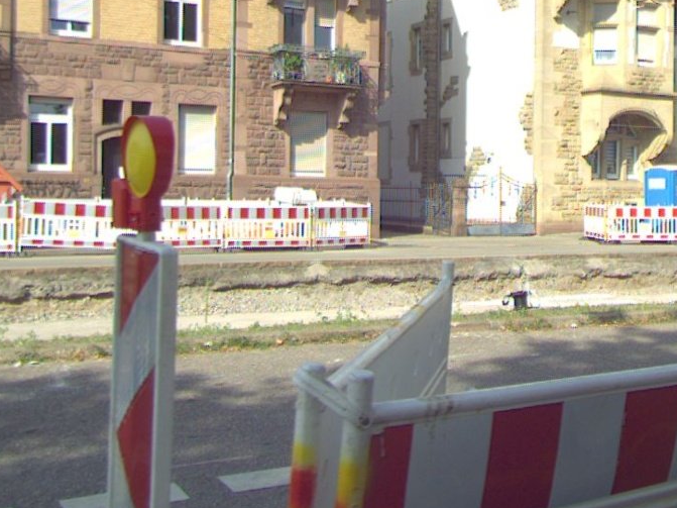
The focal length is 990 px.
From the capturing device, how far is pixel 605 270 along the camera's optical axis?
64.3 ft

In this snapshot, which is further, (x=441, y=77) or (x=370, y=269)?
(x=441, y=77)

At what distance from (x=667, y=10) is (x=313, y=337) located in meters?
29.1

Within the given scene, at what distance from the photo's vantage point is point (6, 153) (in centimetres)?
2609

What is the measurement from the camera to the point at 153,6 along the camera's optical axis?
27.4m

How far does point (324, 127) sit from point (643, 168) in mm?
9559

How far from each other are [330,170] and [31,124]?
30.9 ft

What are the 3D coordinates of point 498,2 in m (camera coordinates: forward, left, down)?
(34.25, -5.67, -8.52)

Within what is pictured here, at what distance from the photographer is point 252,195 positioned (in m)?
26.5

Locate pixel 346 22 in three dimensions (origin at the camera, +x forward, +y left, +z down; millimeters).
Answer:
(29521, -275, -6630)

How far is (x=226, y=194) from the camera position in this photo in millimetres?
26275

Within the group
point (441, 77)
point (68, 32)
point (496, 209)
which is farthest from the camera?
point (441, 77)

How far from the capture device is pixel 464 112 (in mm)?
36527

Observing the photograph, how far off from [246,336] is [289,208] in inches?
612

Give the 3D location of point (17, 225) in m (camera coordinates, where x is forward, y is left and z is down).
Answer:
(24.19, 7.39, -0.67)

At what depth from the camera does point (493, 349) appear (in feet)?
25.9

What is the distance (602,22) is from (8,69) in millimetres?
18809

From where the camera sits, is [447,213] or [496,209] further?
[496,209]

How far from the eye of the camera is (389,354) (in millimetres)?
7858

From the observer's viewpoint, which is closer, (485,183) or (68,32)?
(68,32)

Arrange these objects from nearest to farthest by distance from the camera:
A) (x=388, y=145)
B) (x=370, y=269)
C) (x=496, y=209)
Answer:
(x=370, y=269)
(x=496, y=209)
(x=388, y=145)

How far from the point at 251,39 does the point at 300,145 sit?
10.7 ft

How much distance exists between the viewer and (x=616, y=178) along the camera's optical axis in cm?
3398
